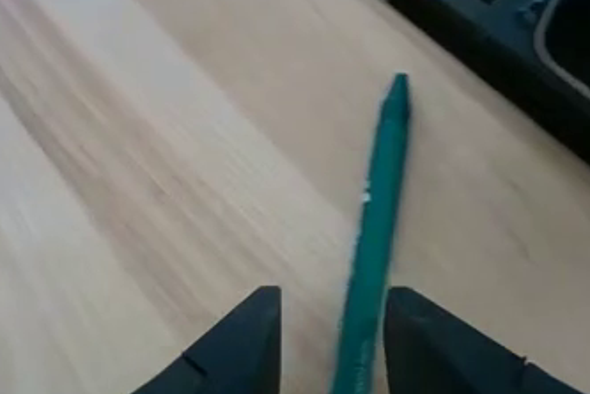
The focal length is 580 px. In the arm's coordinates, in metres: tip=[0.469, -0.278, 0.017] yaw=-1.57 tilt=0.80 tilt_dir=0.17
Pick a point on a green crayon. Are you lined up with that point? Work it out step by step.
Green crayon: pixel (365, 281)
Where the gripper would land if lowered vertically: (341, 333)
Gap right in the image ≈ 0.006 m
Gap up in the image ≈ 0.011 m
Image right, in the arm's axes = (cos(yaw), sin(yaw)) = (cos(-1.57), sin(-1.57)) = (0.001, -1.000)
Image up, in the arm's axes = (-sin(yaw), cos(yaw)) = (1.000, 0.001)
Move = gap right * image right + gap up * image up = 0.006 * (0.001, -1.000) + 0.011 * (1.000, 0.001) = (0.011, -0.006) m
New position = tip + move = (0.469, -0.278) + (0.011, -0.006) = (0.480, -0.284) m
Distance to move = sqrt(0.011^2 + (-0.006)^2) = 0.013 m
Lined up (within 0.02 m)? 0.013 < 0.02, so yes
